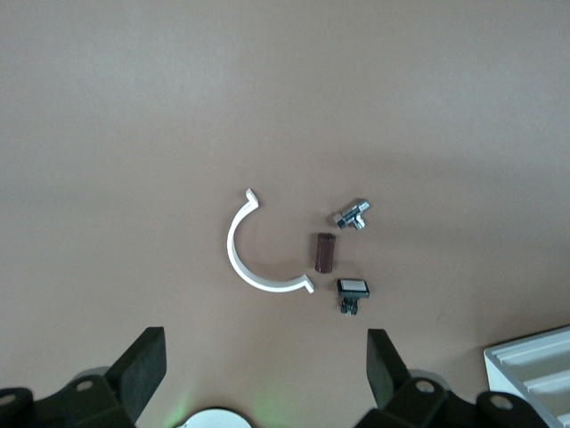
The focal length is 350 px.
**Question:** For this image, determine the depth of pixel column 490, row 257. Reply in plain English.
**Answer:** Pixel column 490, row 257 sits 0.589 m from the camera.

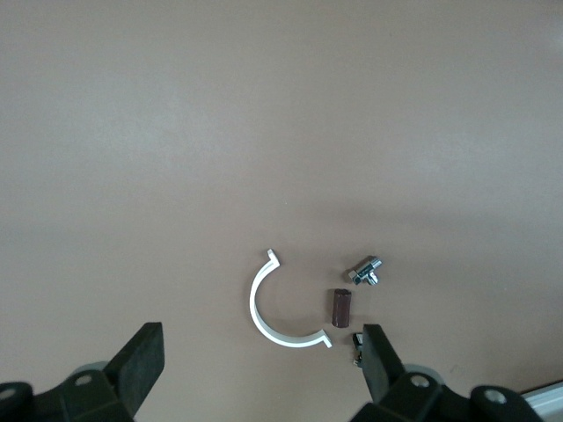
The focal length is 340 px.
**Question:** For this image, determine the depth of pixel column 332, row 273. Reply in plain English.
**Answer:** Pixel column 332, row 273 sits 0.595 m from the camera.

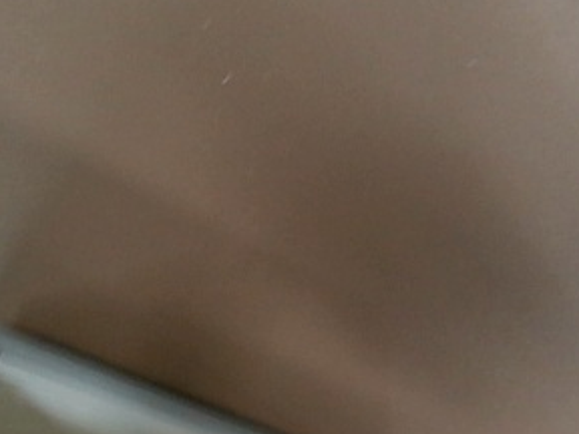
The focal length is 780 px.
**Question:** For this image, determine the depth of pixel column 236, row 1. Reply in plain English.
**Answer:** Pixel column 236, row 1 sits 0.347 m from the camera.

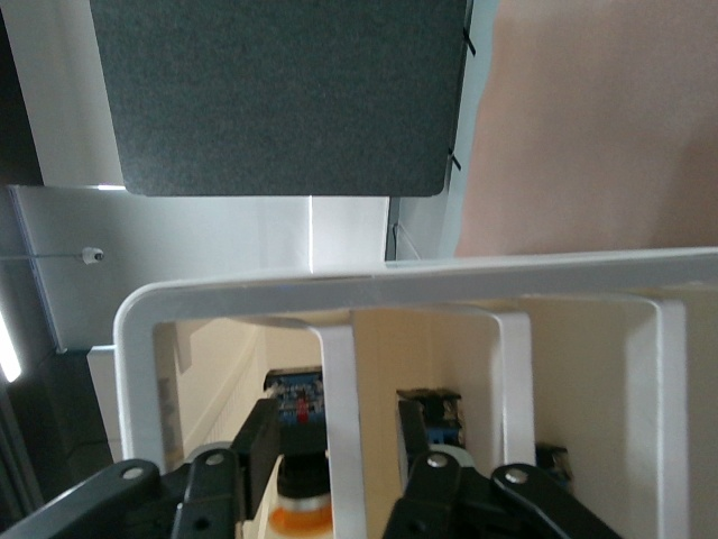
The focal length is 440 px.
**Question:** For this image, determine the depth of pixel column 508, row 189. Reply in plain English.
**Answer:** Pixel column 508, row 189 sits 0.496 m from the camera.

